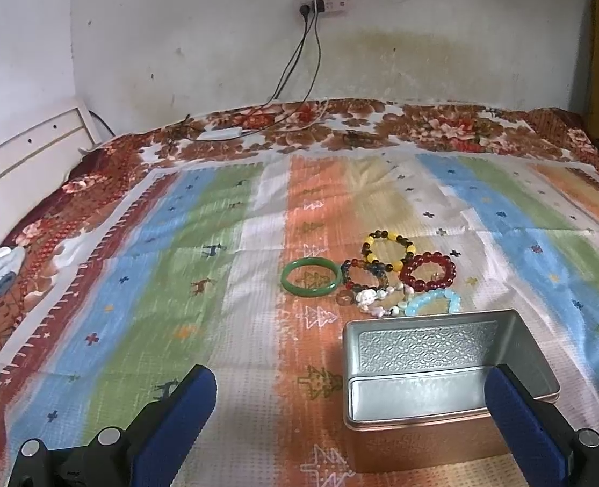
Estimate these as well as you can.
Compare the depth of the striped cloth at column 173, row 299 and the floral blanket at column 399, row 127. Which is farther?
floral blanket

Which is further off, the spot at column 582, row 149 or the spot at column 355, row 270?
spot at column 582, row 149

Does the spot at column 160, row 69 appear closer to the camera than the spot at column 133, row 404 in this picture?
No.

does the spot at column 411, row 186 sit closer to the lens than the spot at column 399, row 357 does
No.

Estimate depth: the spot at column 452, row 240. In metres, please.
0.443

